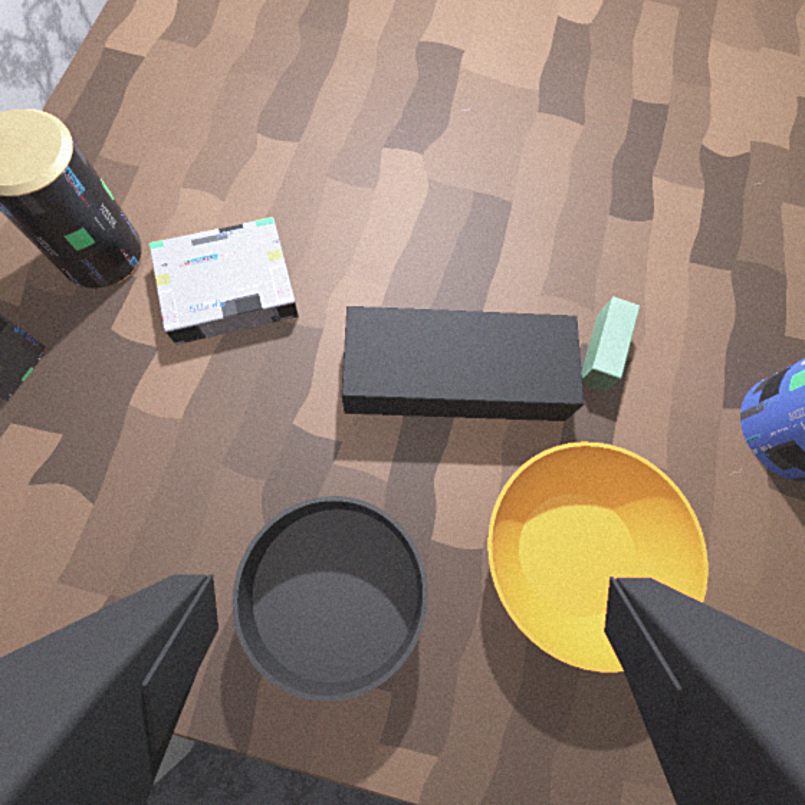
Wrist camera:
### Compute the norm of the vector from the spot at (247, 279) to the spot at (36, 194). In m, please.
0.142 meters

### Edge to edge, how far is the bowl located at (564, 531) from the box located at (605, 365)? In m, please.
0.059 meters

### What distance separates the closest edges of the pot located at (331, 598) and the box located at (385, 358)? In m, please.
0.070 meters

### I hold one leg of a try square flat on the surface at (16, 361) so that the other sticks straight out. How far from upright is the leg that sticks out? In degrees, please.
90°

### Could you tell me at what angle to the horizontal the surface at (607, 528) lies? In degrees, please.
0°

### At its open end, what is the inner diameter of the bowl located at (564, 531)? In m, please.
0.139 meters

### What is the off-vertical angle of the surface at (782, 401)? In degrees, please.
0°

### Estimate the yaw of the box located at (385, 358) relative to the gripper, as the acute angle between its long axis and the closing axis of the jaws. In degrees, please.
1°

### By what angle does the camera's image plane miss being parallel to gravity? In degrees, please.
72°

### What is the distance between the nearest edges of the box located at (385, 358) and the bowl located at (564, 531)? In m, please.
0.028 meters

